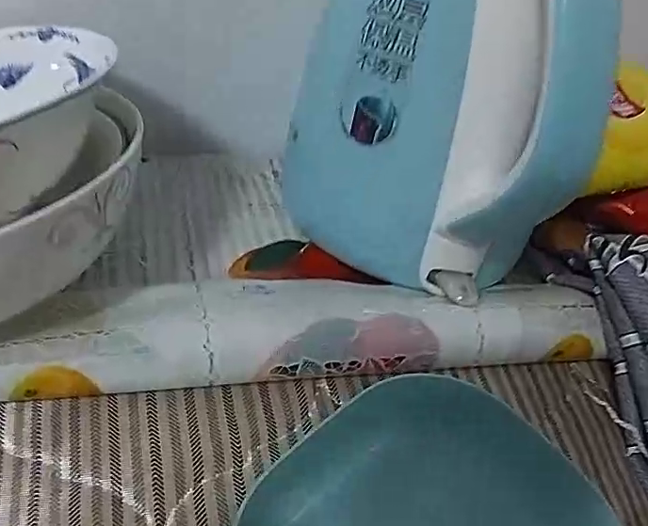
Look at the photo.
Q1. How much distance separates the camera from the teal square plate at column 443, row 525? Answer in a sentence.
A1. The camera sees the teal square plate at column 443, row 525 at a depth of 200 millimetres.

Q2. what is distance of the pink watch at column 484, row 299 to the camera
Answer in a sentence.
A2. I don't see the pink watch anywhere in the frame.

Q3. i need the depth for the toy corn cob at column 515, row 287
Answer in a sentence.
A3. I don't see a toy corn cob.

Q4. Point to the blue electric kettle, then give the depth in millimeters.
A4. column 452, row 102, 235 millimetres

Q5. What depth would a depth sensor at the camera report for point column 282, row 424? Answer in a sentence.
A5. In this image, the depth of point column 282, row 424 is roughly 228 millimetres.

